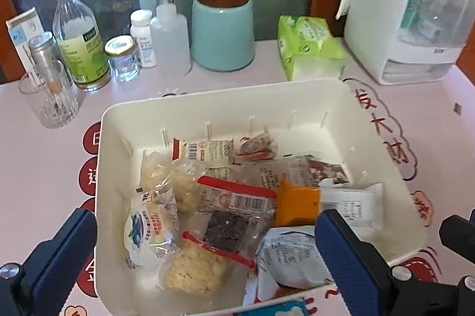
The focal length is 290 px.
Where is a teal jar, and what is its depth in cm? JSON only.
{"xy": [223, 44], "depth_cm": 45.4}
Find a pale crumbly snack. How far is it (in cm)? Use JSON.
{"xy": [195, 271], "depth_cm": 26.2}
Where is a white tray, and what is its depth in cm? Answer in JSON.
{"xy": [316, 117], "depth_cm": 40.0}
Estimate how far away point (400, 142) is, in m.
0.384
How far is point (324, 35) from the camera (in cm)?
44.3
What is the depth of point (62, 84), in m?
0.427
